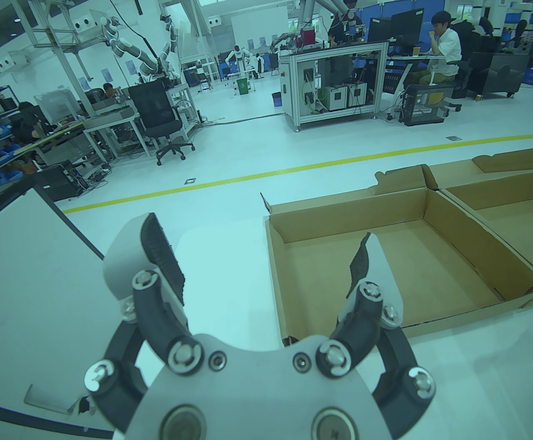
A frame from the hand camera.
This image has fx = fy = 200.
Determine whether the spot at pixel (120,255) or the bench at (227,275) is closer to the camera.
The spot at pixel (120,255) sits closer.
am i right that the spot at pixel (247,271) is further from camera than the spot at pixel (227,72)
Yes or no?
No.
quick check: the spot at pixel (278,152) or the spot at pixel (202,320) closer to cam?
It looks like the spot at pixel (202,320) is nearer.
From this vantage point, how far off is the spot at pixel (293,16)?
Around 435 centimeters.
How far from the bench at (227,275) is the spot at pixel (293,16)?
Around 638 centimeters.
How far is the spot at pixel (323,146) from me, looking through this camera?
Depth: 238 centimeters.
